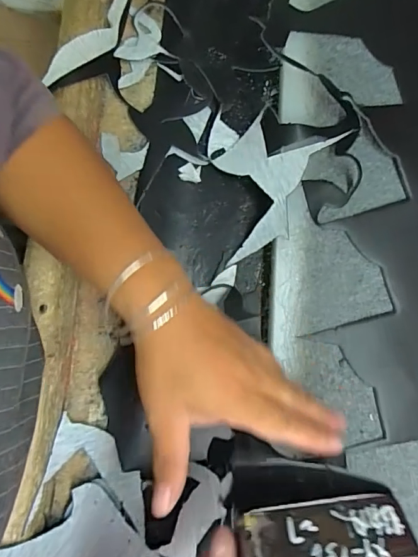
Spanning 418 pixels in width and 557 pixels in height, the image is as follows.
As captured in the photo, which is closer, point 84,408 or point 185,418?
point 185,418

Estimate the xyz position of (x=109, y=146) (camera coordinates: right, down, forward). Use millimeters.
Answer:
(-103, -140, 426)

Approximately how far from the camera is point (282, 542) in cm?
24.7

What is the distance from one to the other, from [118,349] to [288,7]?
40.6 cm

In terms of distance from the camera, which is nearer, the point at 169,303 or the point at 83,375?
the point at 169,303

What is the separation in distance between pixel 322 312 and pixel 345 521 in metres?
0.182

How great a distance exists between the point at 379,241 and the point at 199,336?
225 millimetres

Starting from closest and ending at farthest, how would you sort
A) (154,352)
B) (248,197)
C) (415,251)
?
(154,352), (415,251), (248,197)

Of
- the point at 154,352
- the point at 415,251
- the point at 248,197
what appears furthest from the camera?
the point at 248,197

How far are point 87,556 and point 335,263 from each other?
33.3 centimetres

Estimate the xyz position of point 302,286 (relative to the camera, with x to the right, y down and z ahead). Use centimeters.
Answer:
(9.0, 0.5, 40.6)

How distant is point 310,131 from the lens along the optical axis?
412 mm

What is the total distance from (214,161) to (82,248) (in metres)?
0.203

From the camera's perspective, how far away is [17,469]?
275 mm

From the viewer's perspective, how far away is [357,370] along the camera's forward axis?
1.305 feet

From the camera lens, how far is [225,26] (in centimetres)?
47.5

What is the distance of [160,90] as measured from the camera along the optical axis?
0.441m

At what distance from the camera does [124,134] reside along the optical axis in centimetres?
43.3

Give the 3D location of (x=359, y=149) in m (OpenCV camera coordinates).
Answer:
(0.155, -0.135, 0.415)

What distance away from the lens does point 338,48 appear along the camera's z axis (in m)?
0.426

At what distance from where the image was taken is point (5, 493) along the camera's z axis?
26.3 cm

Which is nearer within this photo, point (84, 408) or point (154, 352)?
point (154, 352)

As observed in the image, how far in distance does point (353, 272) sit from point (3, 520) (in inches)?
12.89
